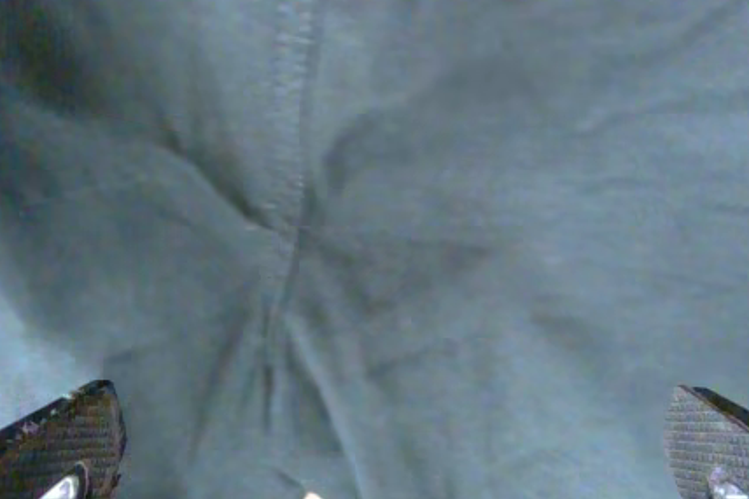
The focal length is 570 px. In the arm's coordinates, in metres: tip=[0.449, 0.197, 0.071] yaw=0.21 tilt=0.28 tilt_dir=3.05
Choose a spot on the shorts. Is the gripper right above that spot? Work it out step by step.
Shorts: pixel (296, 98)
Where the gripper would land: (479, 234)
Gap right in the picture ≈ -0.058 m
Gap up in the picture ≈ 0.037 m
Picture right, in the arm's axes = (cos(yaw), sin(yaw)) = (cos(0.21), sin(0.21)) = (0.978, 0.208)
Picture up, in the arm's axes = (-sin(yaw), cos(yaw)) = (-0.208, 0.978)
Move = gap right · picture right + gap up · picture up = -0.058 · (0.978, 0.208) + 0.037 · (-0.208, 0.978) = (-0.064, 0.024) m
Goal = tip + move = (0.449, 0.197) + (-0.064, 0.024) = (0.385, 0.221) m
Distance to move = √((-0.064)² + 0.024²) = 0.068 m
Lined up (within 0.02 m)? 0.068 ≥ 0.02, so no
